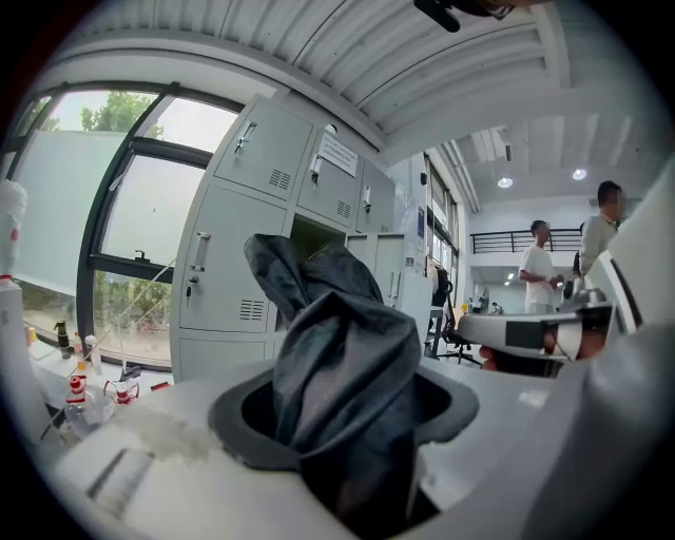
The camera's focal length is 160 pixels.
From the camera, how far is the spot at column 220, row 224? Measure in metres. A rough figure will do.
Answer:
around 0.39 m
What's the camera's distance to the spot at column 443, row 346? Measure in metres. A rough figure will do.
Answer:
around 1.93 m
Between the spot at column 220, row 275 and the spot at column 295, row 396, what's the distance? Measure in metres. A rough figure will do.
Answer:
around 0.46 m
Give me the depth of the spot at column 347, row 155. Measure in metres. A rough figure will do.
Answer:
around 0.67 m
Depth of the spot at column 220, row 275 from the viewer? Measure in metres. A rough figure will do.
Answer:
around 0.39 m
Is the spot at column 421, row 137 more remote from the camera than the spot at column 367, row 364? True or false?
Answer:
true
